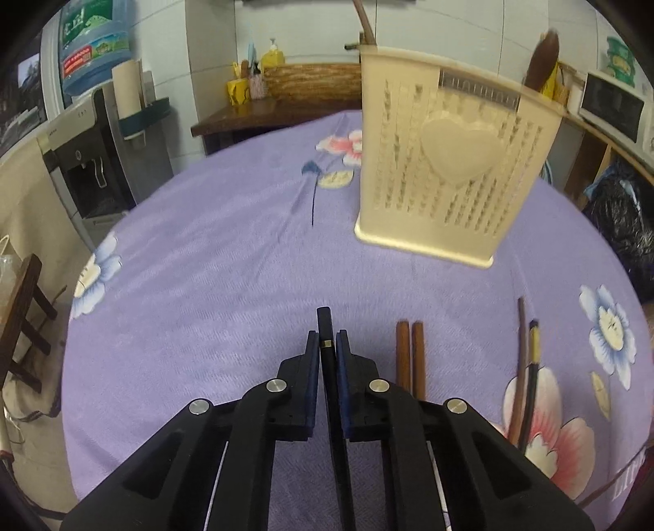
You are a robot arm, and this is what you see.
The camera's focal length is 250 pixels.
Depth estimate for point (312, 227), please. [inches]
Answer:
8.8
What's the 3D distance the black chopstick at (327, 326) to point (234, 370), in inches?
Answer:
2.6
What is the true 3D distance from point (481, 270) to point (514, 294), in inches?
Answer:
1.5
Which lies at a shorter distance from the camera: point (182, 166) or the black chopstick at (327, 326)?
Answer:
black chopstick at (327, 326)
What's the depth to point (234, 370), in inches?
Answer:
5.4
Distance from camera to point (243, 178): does it exceed 20 in? (Y/N)
Answer:
N.
